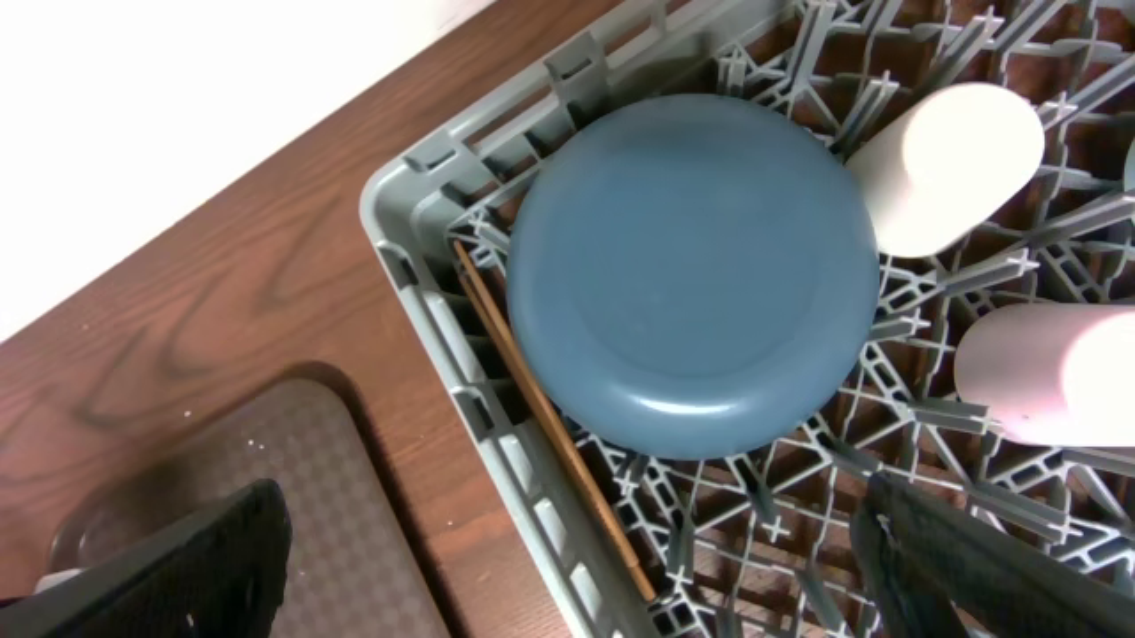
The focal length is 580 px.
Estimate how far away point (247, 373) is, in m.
0.453
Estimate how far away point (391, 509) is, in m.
0.410
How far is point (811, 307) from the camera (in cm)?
26.3
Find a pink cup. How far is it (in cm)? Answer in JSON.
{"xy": [1047, 353], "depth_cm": 25.0}
